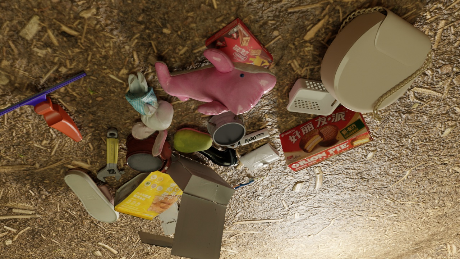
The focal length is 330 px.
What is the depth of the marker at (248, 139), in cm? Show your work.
Opposite edges: (231, 146), (269, 133)
True size across the line of sight ≈ 11.8 cm
Size in the image = sqrt((269 - 231)^2 + (146 - 133)^2) = 40 px
Distance from the camera = focal length * true size / size in the image = 330 * 11.8 / 40 = 97.4 cm
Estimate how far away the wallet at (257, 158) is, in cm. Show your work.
Opposite edges: (244, 165), (276, 149)
True size across the line of sight ≈ 11.4 cm
Size in the image = sqrt((276 - 244)^2 + (165 - 149)^2) = 36 px
Distance from the camera = focal length * true size / size in the image = 330 * 11.4 / 36 = 104.5 cm
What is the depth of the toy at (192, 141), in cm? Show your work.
Opposite edges: (173, 140), (212, 140)
True size across the line of sight ≈ 11.0 cm
Size in the image = 212 - 173 = 39 px
Distance from the camera = focal length * true size / size in the image = 330 * 11.0 / 39 = 93.1 cm
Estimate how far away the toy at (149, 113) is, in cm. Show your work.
Opposite edges: (141, 72), (154, 156)
True size across the line of sight ≈ 20.4 cm
Size in the image = sqrt((154 - 141)^2 + (156 - 72)^2) = 85 px
Distance from the camera = focal length * true size / size in the image = 330 * 20.4 / 85 = 79.2 cm
